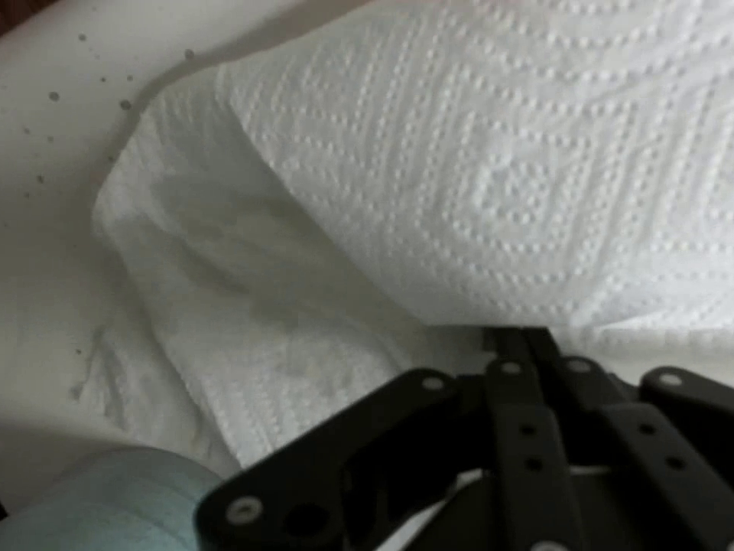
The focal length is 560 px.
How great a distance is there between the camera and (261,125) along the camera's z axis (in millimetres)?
141

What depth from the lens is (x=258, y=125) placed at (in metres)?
0.141

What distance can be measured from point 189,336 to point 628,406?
137 millimetres

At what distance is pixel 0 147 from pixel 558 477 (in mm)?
192

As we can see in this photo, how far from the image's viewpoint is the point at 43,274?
0.641 ft

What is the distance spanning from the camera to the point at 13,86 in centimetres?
18.3

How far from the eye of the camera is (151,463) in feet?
0.653

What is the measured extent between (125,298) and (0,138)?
6.2cm

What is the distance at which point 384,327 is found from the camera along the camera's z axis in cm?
17.5

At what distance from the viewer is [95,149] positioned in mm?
183

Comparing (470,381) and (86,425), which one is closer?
(470,381)

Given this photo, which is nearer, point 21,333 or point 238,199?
point 238,199

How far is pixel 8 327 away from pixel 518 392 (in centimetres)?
17.6

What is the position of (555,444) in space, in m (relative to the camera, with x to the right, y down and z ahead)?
(0.032, 0.028, 0.092)

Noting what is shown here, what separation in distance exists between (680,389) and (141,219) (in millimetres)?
157

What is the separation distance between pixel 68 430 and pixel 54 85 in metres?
0.116

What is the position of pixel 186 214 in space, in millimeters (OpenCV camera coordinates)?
(-55, -19, 178)

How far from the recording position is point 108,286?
0.193 metres

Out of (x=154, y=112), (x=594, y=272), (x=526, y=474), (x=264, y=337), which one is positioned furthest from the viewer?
(x=264, y=337)

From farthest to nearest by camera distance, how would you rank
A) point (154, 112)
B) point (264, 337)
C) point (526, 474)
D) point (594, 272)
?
1. point (264, 337)
2. point (154, 112)
3. point (594, 272)
4. point (526, 474)

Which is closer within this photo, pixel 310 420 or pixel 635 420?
pixel 635 420

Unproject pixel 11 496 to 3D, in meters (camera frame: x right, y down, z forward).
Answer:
(-0.130, 0.081, 0.217)

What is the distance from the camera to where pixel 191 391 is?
19.2cm
